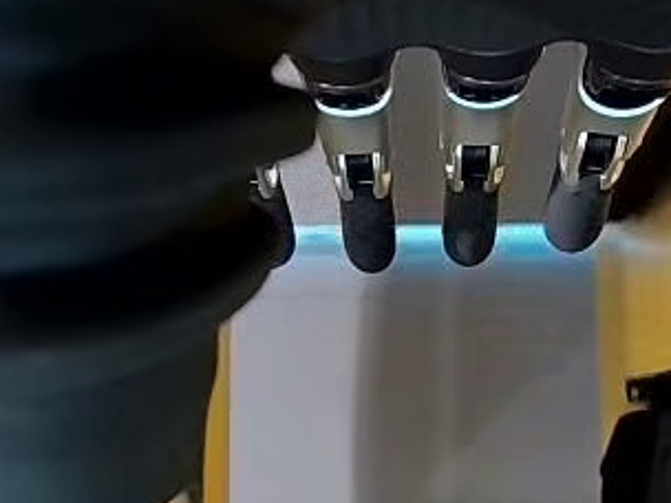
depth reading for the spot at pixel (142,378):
6 centimetres.
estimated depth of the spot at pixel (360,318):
77 centimetres.
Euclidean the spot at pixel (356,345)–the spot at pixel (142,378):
70 centimetres.
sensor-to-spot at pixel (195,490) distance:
7 centimetres.
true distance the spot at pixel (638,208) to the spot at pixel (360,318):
35 centimetres.
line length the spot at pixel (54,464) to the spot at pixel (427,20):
6 centimetres.
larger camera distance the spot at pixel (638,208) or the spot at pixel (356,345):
The spot at pixel (356,345).
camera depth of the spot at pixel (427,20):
9 centimetres.
